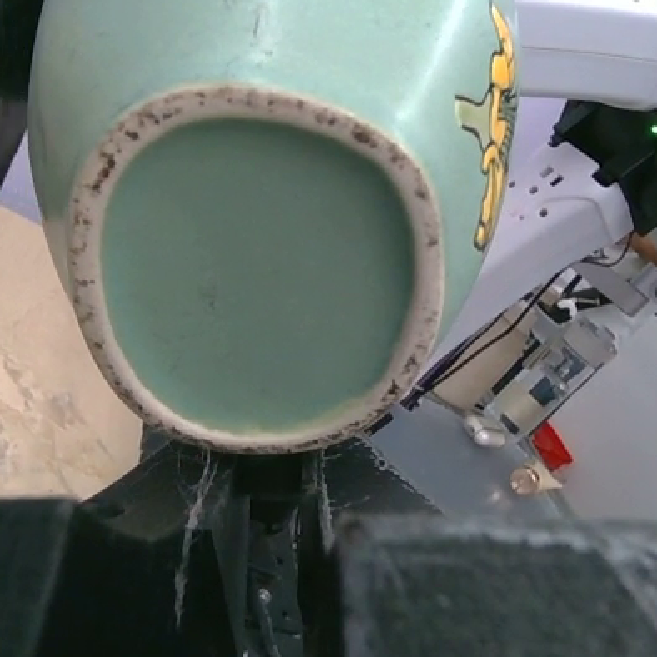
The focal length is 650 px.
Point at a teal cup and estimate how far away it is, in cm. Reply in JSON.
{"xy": [277, 57], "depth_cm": 6.6}
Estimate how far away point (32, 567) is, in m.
0.03
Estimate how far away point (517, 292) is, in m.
0.40
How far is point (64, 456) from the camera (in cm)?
41.9
